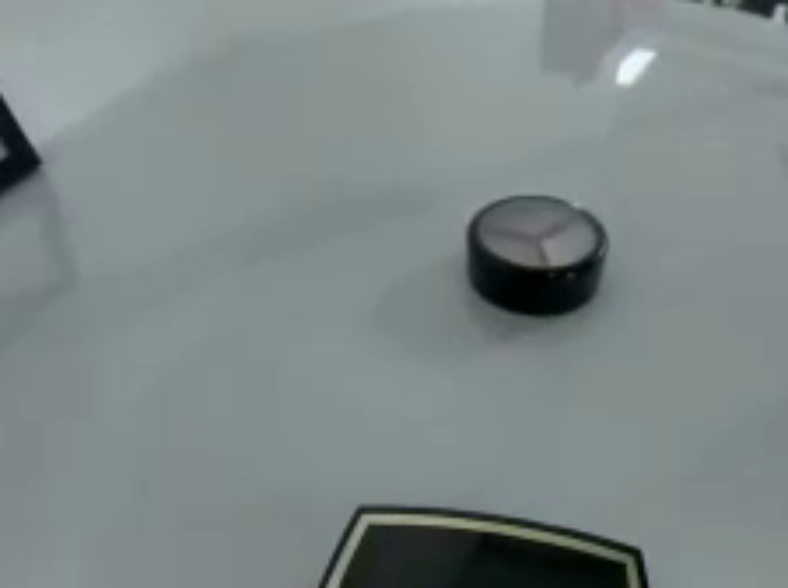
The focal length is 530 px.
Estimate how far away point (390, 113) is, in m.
0.29
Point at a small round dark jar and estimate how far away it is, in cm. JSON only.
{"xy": [537, 257], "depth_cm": 17.3}
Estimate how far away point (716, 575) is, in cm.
12.0
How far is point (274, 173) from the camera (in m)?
0.25
